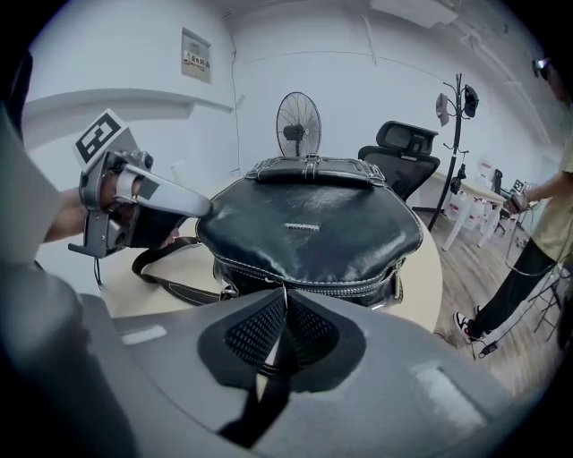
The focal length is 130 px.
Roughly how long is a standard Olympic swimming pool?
50 metres

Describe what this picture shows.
A black leather-look bag sits on a pale table in front of a gripper, with another hand-held device to the left and a fan, an office chair, a coat stand and a person in the white-walled room beyond.

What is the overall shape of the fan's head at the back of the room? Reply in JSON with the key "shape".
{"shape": "round"}

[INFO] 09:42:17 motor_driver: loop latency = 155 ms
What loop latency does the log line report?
155 ms

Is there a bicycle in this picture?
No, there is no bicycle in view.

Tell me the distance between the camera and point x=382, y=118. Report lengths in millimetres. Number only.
1094

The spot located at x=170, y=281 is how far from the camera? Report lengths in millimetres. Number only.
168

